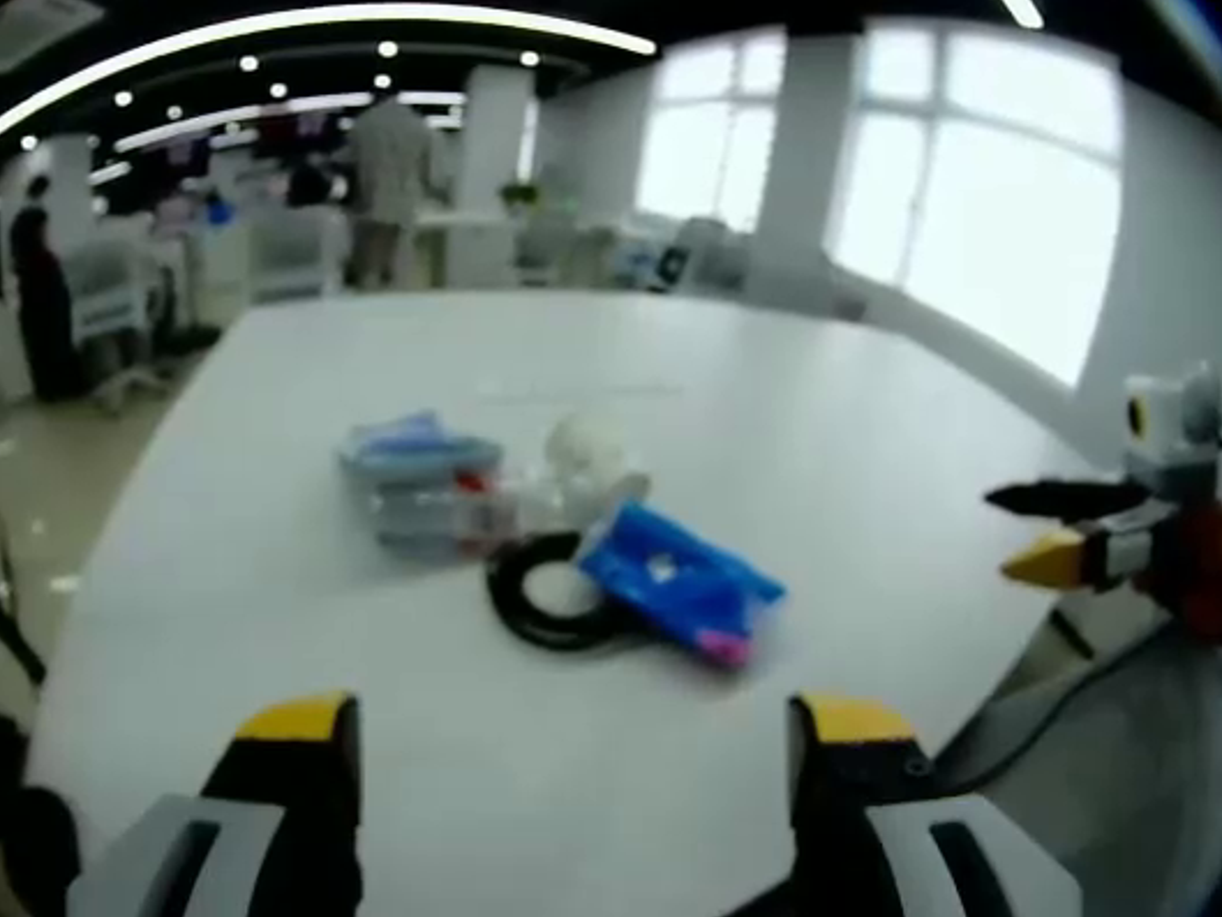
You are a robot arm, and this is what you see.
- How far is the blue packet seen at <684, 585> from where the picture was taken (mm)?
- Estimated at 316 millimetres.
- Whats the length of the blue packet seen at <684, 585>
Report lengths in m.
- Around 0.129 metres, longest side.
